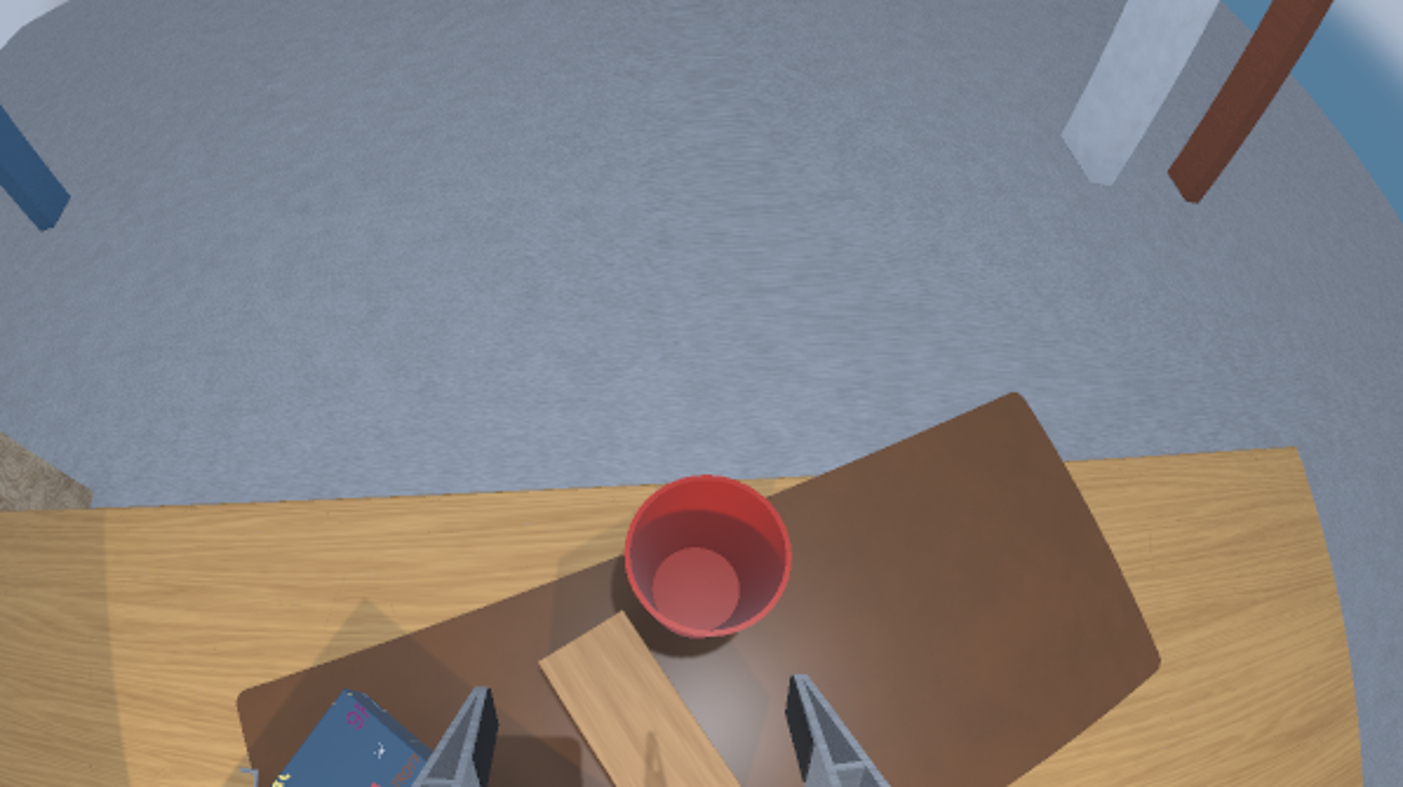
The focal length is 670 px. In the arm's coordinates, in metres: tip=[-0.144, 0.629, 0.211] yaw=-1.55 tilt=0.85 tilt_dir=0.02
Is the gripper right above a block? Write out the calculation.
Block: pixel (645, 734)
Going straight down, the gripper lands at: (639, 729)
Gap right in the picture ≈ 0.002 m
Gap up in the picture ≈ -0.003 m
Picture right, in the arm's axes = (cos(yaw), sin(yaw)) = (cos(-1.55), sin(-1.55)) = (0.021, -1.000)
Picture up, in the arm's axes = (-sin(yaw), cos(yaw)) = (1.000, 0.021)
Move = gap right × picture right + gap up × picture up = 0.002 × (0.021, -1.000) + (-0.003) × (1.000, 0.021) = (-0.003, -0.002) m
New position = tip + move = (-0.144, 0.629) + (-0.003, -0.002) = (-0.147, 0.627) m
Length of the move = √((-0.003)² + (-0.002)²) = 0.004 m
Lined up (within 0.02 m)? 0.004 < 0.02, so yes
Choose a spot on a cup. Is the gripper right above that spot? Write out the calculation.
Cup: pixel (708, 555)
Going straight down, the gripper lands at: (639, 729)
Gap right in the picture ≈ 0.048 m
Gap up in the picture ≈ 0.110 m
Picture right, in the arm's axes = (cos(yaw), sin(yaw)) = (cos(-1.55), sin(-1.55)) = (0.021, -1.000)
Picture up, in the arm's axes = (-sin(yaw), cos(yaw)) = (1.000, 0.021)
Move = gap right × picture right + gap up × picture up = 0.048 × (0.021, -1.000) + 0.110 × (1.000, 0.021) = (0.111, -0.046) m
New position = tip + move = (-0.144, 0.629) + (0.111, -0.046) = (-0.033, 0.583) m
Length of the move = √(0.111² + (-0.046)²) = 0.120 m
Lined up (within 0.02 m)? 0.120 ≥ 0.02, so no
